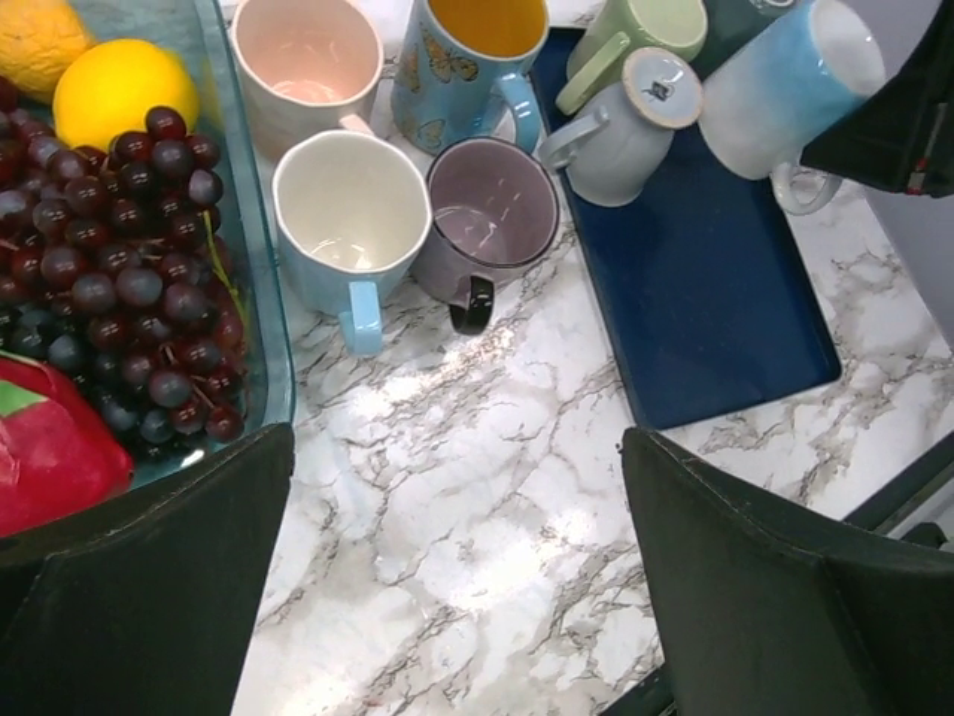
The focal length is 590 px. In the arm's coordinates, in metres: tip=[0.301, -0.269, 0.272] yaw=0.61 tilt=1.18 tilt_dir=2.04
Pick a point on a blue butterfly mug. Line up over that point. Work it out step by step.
Blue butterfly mug: pixel (468, 52)
Where the gripper would land: (346, 498)
Gap right in the image ≈ 0.041 m
Gap up in the image ≈ 0.252 m
Image right, in the arm's axes = (cos(yaw), sin(yaw)) = (cos(0.61), sin(0.61)) = (0.820, 0.573)
Image up, in the arm's axes = (-sin(yaw), cos(yaw)) = (-0.573, 0.820)
Move = gap right * image right + gap up * image up = 0.041 * (0.820, 0.573) + 0.252 * (-0.573, 0.820) = (-0.111, 0.230) m
New position = tip + move = (0.301, -0.269) + (-0.111, 0.230) = (0.190, -0.039) m
Length of the move = sqrt((-0.111)^2 + 0.230^2) = 0.255 m
Lined up to begin with (within 0.02 m)? 0.255 >= 0.02, so no
